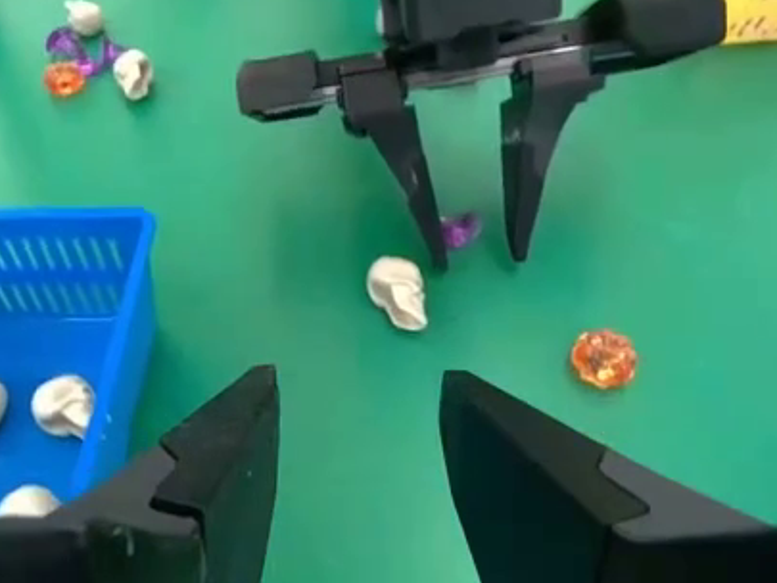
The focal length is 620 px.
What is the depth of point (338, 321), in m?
0.268
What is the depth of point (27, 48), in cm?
40.7
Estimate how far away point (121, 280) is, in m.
0.253
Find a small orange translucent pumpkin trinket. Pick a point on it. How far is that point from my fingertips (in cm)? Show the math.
Where the fingertips would meet: pixel (364, 395), depth ~ 10.9 cm
Small orange translucent pumpkin trinket: pixel (601, 353), depth ~ 24.5 cm
Forward = object depth - fingertip depth = 24.5 - 10.9 = 13.6 cm
Right of the fingertips ~ 10.7 cm
Down from the fingertips ~ 0.7 cm
Total distance = sqrt(forward**2 + right**2 + down**2) = sqrt(13.6**2 + 10.7**2 + 0.7**2) = 17.3 cm
